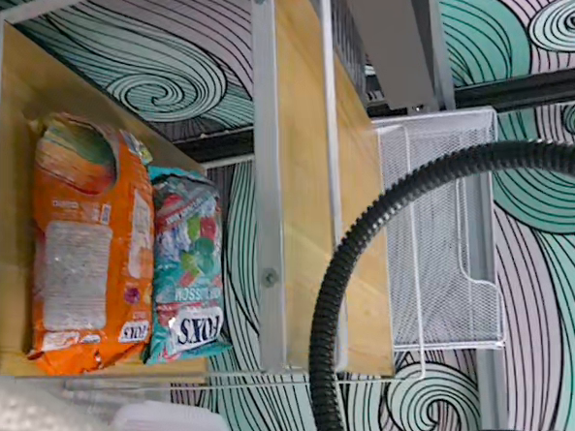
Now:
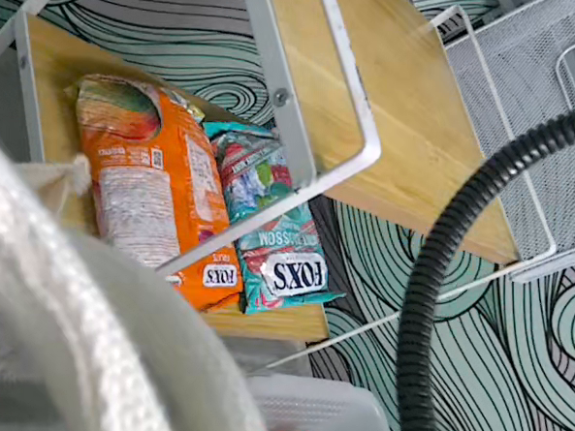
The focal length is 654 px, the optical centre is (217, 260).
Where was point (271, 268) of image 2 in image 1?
[177, 323]
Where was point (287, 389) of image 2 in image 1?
[155, 414]
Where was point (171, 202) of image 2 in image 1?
[107, 260]
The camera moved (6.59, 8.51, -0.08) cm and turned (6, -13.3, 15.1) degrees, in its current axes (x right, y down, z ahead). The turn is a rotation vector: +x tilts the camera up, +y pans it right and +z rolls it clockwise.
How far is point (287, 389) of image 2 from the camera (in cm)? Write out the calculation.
Match in image 1: (155, 414)
Lens distortion: small, but non-square pixels can throw off triangulation
Depth ≈ 61.9 cm
